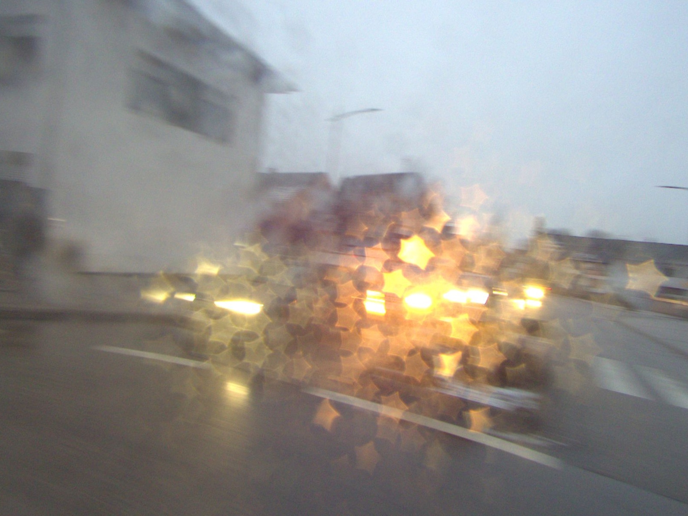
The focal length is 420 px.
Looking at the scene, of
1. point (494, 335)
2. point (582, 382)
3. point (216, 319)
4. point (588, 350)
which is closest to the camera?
point (494, 335)

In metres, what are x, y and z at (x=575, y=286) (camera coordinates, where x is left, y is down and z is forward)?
(-32.58, 3.85, 57.73)

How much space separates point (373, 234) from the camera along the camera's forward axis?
1249 inches

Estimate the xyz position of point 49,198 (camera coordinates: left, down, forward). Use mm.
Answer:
(7335, -1426, 11119)

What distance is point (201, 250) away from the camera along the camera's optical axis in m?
15.1

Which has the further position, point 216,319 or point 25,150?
point 25,150

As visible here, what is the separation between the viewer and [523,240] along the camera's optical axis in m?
13.2

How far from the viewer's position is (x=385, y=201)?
3418cm

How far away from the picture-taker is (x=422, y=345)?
6.38 m

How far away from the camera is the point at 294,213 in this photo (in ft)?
131

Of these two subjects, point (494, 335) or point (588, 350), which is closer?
point (494, 335)

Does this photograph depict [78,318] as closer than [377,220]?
Yes

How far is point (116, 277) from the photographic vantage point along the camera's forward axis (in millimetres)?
12559

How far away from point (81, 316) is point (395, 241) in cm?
2493

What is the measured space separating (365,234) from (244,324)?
26532 millimetres

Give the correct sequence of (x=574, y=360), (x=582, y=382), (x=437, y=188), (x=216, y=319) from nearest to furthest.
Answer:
(x=216, y=319)
(x=582, y=382)
(x=574, y=360)
(x=437, y=188)

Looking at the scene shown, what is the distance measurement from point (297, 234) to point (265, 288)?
3235 cm

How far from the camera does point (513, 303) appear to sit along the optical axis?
13.2 meters

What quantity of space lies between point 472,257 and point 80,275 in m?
51.1

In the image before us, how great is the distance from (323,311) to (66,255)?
796 cm

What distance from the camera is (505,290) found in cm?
1329

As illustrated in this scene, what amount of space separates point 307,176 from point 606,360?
36.4 metres

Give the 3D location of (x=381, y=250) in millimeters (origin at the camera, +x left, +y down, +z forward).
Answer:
(-2807, -498, 31182)
